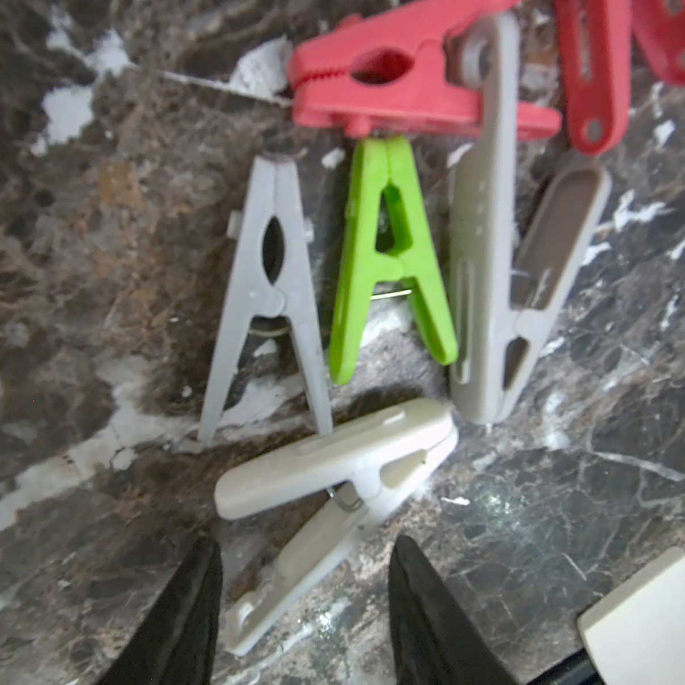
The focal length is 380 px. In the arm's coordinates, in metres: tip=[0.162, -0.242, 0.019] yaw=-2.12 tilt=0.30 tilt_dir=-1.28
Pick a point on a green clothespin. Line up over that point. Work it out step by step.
Green clothespin: pixel (383, 169)
Spot straight below the gripper: (301, 551)
Gap right in the image ≈ 0.016 m
Gap up in the image ≈ 0.085 m
Image right, in the arm's axes = (cos(yaw), sin(yaw)) = (cos(-2.12), sin(-2.12)) = (-0.522, -0.853)
Image up, in the arm's axes = (-sin(yaw), cos(yaw)) = (0.853, -0.522)
Move = gap right × image right + gap up × image up = 0.016 × (-0.522, -0.853) + 0.085 × (0.853, -0.522) = (0.064, -0.058) m
New position = tip + move = (0.162, -0.242) + (0.064, -0.058) = (0.226, -0.300) m
Distance to move = √(0.064² + (-0.058)²) = 0.086 m
Lined up to begin with (within 0.02 m)? 0.086 ≥ 0.02, so no
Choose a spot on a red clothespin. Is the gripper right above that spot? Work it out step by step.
Red clothespin: pixel (676, 27)
Spot straight below the gripper: (301, 551)
Gap right in the image ≈ 0.083 m
Gap up in the image ≈ 0.114 m
Image right, in the arm's axes = (cos(yaw), sin(yaw)) = (cos(-2.12), sin(-2.12)) = (-0.522, -0.853)
Image up, in the arm's axes = (-sin(yaw), cos(yaw)) = (0.853, -0.522)
Move = gap right × image right + gap up × image up = 0.083 × (-0.522, -0.853) + 0.114 × (0.853, -0.522) = (0.054, -0.130) m
New position = tip + move = (0.162, -0.242) + (0.054, -0.130) = (0.216, -0.372) m
Distance to move = √(0.054² + (-0.130)²) = 0.141 m
Lined up (within 0.02 m)? 0.141 ≥ 0.02, so no
